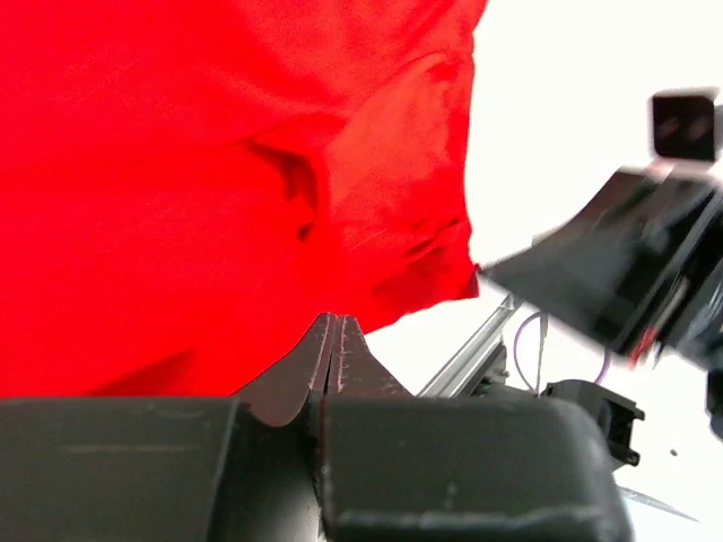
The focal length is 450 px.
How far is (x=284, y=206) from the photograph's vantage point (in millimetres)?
222

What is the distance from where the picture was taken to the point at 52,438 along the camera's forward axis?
32 millimetres

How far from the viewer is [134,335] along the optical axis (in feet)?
0.539

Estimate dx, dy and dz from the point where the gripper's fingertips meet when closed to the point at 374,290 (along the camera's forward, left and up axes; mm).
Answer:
(150, -20, 6)

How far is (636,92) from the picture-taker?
21.49 inches

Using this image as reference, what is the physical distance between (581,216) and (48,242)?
0.240m

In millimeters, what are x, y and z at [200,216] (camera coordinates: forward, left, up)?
(181, 62, 24)

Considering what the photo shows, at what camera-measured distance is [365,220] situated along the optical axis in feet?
0.933

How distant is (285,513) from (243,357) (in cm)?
15.1

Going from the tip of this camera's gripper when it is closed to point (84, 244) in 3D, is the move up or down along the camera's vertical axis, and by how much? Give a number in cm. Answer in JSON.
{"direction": "up", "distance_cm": 2.7}

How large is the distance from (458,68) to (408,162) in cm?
9.8

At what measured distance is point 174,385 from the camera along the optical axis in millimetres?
182

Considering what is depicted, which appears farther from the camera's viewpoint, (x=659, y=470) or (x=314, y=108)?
(x=659, y=470)

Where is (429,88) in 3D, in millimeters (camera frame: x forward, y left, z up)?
(326, -57, 138)

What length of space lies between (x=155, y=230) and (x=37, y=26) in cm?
7.0

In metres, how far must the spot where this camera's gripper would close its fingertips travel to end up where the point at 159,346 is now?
0.075

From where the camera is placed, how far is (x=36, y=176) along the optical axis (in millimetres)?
133

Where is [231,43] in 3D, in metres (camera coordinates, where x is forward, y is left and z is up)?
(0.179, 0.050, 0.094)

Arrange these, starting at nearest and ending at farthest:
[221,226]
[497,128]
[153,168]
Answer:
[153,168], [221,226], [497,128]

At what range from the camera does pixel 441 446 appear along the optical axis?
32 mm

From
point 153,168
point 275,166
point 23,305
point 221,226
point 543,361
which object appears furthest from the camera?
point 543,361

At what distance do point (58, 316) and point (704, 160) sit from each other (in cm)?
32.6

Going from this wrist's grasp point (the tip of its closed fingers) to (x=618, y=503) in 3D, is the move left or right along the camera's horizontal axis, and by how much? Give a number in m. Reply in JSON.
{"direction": "right", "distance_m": 0.023}

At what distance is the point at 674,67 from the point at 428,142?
39.3cm

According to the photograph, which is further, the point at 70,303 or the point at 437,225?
the point at 437,225

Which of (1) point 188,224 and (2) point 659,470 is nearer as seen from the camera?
(1) point 188,224

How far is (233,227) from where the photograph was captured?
0.196m
